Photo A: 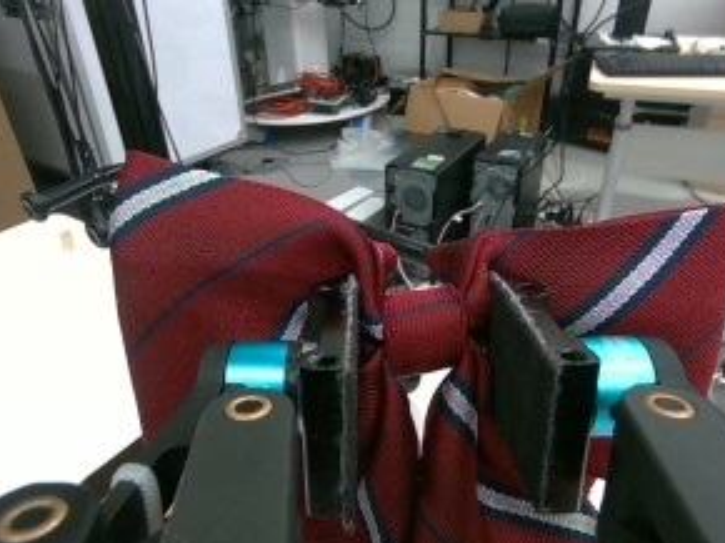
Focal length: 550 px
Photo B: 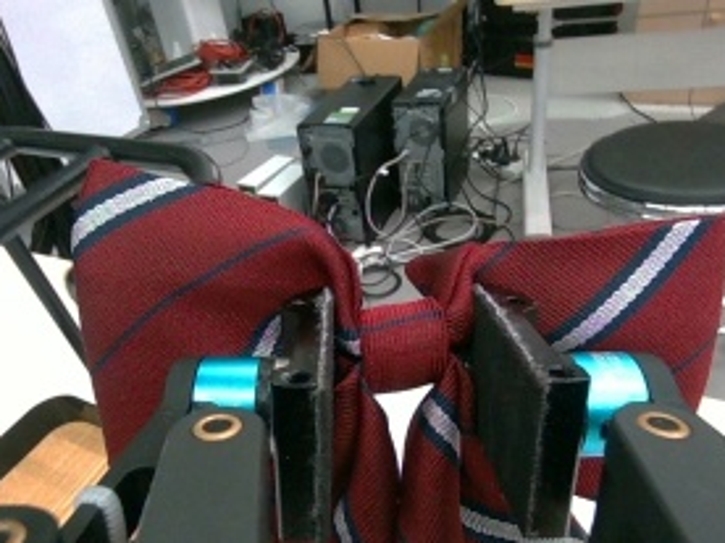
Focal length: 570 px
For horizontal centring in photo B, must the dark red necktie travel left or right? right
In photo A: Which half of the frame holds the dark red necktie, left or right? left
